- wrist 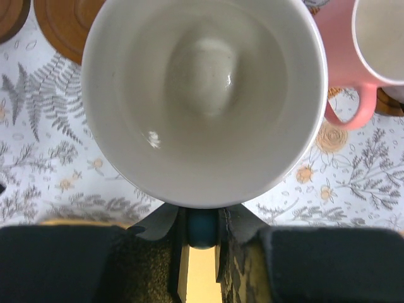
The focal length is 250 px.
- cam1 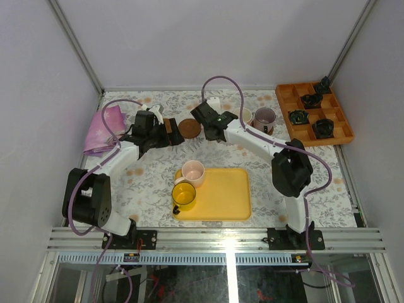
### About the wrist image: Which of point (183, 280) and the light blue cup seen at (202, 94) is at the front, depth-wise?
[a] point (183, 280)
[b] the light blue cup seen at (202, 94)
a

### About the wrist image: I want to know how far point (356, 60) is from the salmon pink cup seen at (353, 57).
0.1 inches.

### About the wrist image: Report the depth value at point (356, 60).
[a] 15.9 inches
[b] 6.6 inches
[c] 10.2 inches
b

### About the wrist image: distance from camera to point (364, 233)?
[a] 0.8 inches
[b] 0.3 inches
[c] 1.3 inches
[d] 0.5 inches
c

